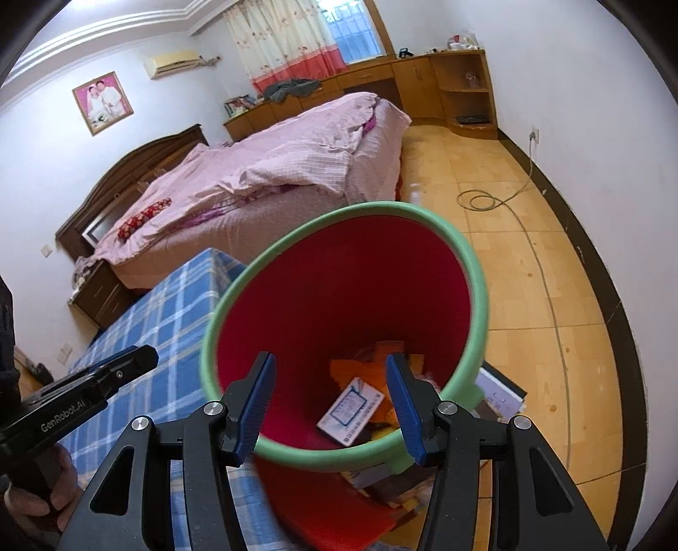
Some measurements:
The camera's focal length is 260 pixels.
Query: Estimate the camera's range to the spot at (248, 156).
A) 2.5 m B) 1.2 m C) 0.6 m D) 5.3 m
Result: B
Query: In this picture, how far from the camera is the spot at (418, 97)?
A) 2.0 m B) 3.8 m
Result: A
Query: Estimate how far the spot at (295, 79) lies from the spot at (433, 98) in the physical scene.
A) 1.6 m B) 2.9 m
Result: A
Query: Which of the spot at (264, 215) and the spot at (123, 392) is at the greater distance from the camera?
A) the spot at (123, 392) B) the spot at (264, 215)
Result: B
